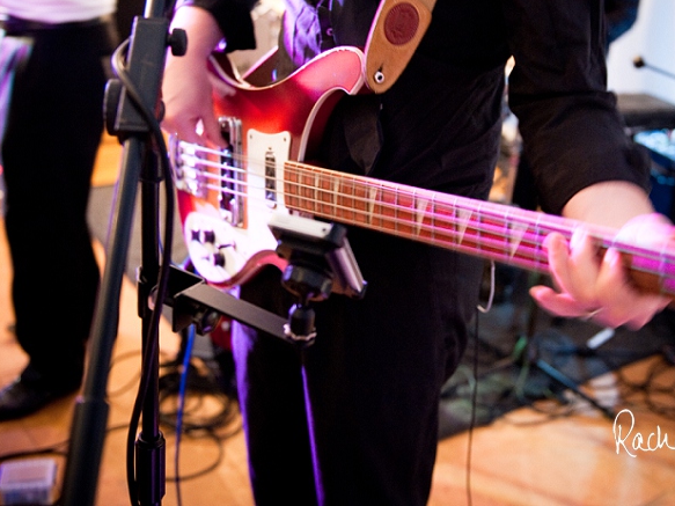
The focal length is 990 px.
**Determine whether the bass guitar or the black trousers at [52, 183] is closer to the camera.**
The bass guitar.

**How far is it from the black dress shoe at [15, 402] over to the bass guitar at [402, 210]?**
1.55 m.

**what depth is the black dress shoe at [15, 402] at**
2.54 m.

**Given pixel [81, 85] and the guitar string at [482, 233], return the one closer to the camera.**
The guitar string at [482, 233].

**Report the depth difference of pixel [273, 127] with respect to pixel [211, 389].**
-1.11 m.

